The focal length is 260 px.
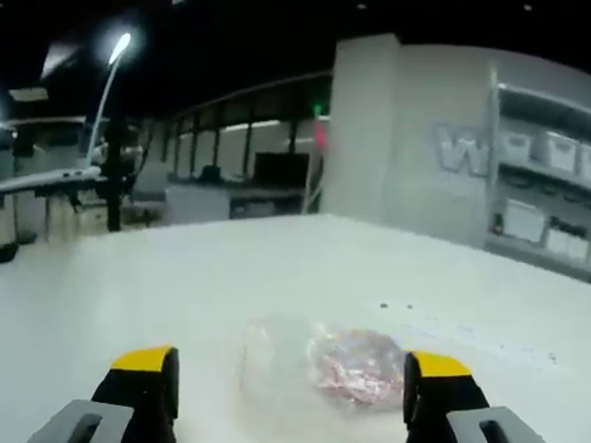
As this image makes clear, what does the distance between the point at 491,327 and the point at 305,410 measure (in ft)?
0.838

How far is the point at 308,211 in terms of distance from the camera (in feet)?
8.819

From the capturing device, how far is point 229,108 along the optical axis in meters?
4.226

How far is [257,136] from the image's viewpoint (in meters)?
3.961

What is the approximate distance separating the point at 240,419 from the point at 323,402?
0.182ft

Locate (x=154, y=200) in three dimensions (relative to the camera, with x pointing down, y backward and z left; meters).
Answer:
(-0.260, -2.607, 1.605)

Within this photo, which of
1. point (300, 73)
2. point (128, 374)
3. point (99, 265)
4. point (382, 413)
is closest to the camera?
point (128, 374)

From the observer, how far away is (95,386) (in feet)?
0.332

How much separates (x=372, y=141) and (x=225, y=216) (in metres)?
1.524

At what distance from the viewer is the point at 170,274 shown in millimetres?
298

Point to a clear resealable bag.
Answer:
(319, 367)

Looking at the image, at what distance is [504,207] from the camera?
60.85 inches

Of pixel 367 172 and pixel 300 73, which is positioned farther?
pixel 300 73

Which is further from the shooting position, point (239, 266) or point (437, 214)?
point (437, 214)

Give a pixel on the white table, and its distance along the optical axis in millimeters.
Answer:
(244, 286), 299 millimeters

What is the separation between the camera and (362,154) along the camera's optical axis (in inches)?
93.84

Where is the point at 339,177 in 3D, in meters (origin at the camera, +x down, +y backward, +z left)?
(-0.447, -2.536, -0.447)

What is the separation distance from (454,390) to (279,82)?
4.106m

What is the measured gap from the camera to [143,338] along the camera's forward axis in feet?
0.550
